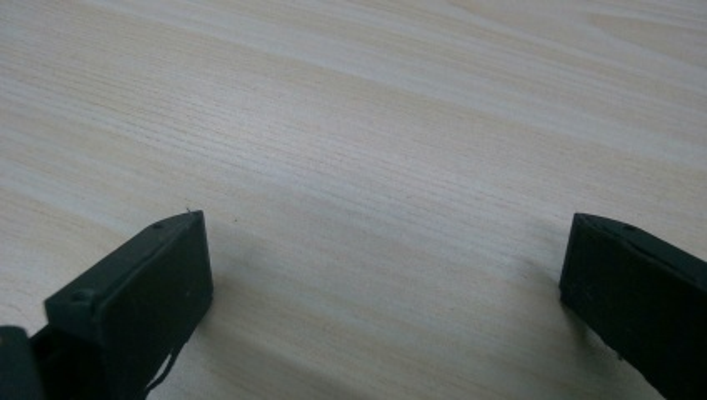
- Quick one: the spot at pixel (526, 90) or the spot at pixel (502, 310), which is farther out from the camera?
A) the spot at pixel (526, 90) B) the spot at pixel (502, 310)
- A)
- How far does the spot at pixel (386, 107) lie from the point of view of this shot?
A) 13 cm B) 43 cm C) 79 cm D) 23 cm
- A)
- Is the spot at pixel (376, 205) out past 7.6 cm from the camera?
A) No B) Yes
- B)
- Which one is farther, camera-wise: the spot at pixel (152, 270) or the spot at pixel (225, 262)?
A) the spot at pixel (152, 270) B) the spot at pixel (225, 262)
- B)
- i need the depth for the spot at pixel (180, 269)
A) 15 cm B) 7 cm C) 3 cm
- B)
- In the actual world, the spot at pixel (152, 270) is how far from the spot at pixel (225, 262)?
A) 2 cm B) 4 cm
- B)
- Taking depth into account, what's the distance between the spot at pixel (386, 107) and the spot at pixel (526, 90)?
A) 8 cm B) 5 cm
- B)
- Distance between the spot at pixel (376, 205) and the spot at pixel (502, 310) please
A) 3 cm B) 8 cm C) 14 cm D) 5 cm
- D)
